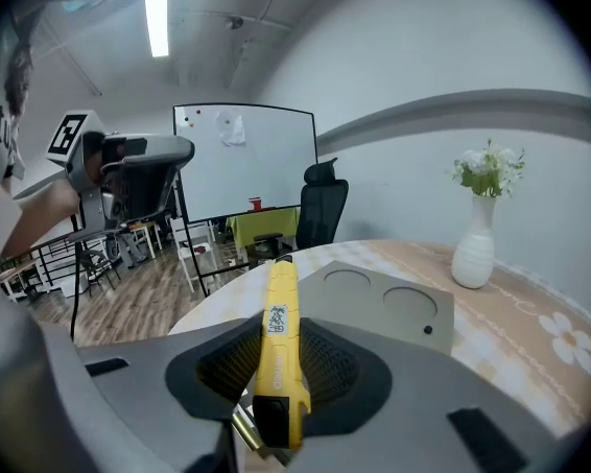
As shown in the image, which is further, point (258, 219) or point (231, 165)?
point (258, 219)

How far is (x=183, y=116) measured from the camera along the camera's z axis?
0.807 meters

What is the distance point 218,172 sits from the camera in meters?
1.042

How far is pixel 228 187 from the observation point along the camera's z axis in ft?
3.613

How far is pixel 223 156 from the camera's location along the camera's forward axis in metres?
1.030

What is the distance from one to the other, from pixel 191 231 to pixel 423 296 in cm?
177.7

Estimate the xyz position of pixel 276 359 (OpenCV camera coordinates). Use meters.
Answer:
(-0.012, 0.081, 0.087)

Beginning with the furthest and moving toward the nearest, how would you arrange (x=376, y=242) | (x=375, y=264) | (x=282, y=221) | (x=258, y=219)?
(x=282, y=221), (x=258, y=219), (x=376, y=242), (x=375, y=264)

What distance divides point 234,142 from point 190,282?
63.48 inches

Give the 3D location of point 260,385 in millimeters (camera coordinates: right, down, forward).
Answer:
(-20, 90, 71)

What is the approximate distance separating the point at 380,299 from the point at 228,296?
0.984 feet

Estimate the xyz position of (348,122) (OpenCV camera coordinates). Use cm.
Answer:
(41.9, -88.2, 106.1)

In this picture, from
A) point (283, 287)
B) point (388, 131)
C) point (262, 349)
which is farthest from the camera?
point (388, 131)

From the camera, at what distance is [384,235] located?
1185 millimetres

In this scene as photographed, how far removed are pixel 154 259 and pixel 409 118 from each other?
14.729 ft

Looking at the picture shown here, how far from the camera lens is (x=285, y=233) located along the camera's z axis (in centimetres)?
207.7

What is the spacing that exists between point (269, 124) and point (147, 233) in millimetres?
3671

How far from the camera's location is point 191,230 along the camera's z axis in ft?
4.696

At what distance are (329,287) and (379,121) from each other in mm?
1318

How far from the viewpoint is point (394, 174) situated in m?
1.017

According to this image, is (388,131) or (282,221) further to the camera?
(282,221)

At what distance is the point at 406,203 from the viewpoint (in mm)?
986

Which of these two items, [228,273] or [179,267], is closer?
[228,273]
